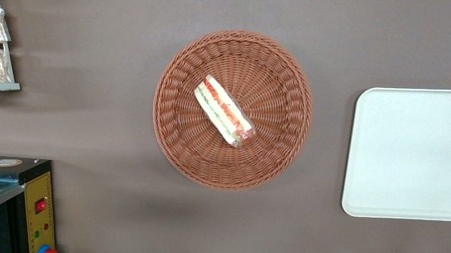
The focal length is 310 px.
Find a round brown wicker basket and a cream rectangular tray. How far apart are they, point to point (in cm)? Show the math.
Round brown wicker basket: pixel (275, 140), depth: about 61.8 cm
Cream rectangular tray: pixel (399, 151), depth: about 62.3 cm
Gap across the image: about 25.4 cm
Depth gap = 62.3 - 61.8 = 0.5 cm
Straight-line distance = sqrt(gap across the image^2 + depth gap^2) = sqrt(25.4^2 + 0.5^2) = 25.4 cm
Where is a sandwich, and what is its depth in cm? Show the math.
Position in the image: (223, 112)
Edge pixels: (210, 120), (234, 102)
Size in pixels = sqrt((234 - 210)^2 + (120 - 102)^2) = 30 px
True size: about 5.2 cm
Depth = focal length * true size / size in pixels = 310 * 5.2 / 30 = 53.7 cm
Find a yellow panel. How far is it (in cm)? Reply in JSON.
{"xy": [38, 223], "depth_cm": 63.7}
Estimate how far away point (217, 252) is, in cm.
70.8
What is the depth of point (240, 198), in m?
0.672
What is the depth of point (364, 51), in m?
0.583
